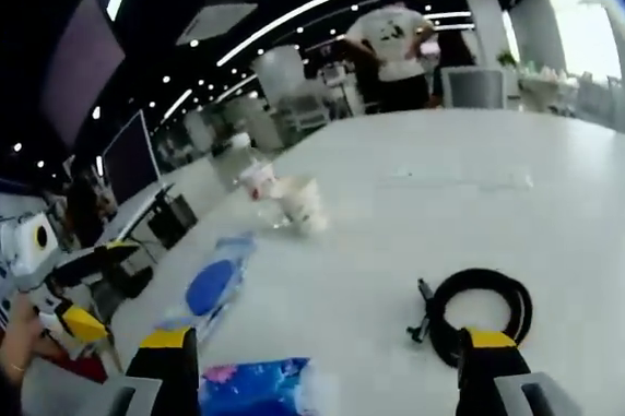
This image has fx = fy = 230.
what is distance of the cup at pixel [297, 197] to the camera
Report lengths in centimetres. 31.3
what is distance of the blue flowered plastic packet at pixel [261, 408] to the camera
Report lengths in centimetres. 14.6
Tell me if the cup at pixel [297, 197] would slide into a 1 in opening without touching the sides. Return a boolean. False
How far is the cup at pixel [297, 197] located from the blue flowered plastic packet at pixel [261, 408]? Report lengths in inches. 10.1
